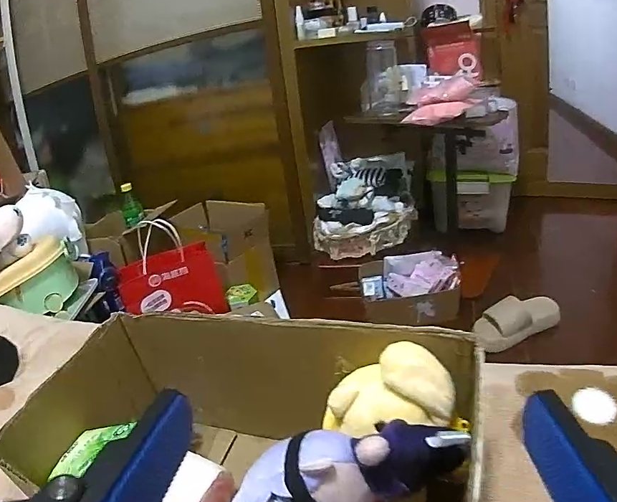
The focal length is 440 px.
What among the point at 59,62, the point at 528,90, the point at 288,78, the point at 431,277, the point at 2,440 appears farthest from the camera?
the point at 528,90

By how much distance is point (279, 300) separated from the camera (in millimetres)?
1275

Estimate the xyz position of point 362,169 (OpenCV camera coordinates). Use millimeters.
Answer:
(161, -246, 1314)

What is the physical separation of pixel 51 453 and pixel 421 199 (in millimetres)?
1413

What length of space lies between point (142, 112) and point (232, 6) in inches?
20.87

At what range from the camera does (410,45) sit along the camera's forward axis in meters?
1.26

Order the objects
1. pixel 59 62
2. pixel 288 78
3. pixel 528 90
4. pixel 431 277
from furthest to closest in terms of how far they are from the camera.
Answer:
pixel 528 90 → pixel 59 62 → pixel 288 78 → pixel 431 277

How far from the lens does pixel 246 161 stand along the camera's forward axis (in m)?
1.40

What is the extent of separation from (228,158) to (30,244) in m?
0.74

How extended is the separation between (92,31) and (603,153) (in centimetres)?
203.7

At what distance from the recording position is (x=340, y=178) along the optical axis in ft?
4.36

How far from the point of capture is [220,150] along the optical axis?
142.5 cm

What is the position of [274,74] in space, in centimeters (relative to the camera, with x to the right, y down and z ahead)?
(-10.5, -49.3, 117.5)

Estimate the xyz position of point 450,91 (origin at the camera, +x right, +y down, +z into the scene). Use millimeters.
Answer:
(318, -371, 935)

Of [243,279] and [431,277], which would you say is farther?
[243,279]

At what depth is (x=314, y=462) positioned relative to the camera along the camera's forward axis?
0.16m

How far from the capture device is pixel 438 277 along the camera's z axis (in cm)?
104.8

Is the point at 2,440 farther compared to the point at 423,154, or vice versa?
the point at 423,154

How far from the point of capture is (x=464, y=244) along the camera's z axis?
1.41m

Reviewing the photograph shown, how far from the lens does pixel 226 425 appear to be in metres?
0.32

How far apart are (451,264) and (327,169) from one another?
1.711 feet

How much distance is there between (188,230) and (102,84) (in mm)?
718

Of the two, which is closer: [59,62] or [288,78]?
[288,78]
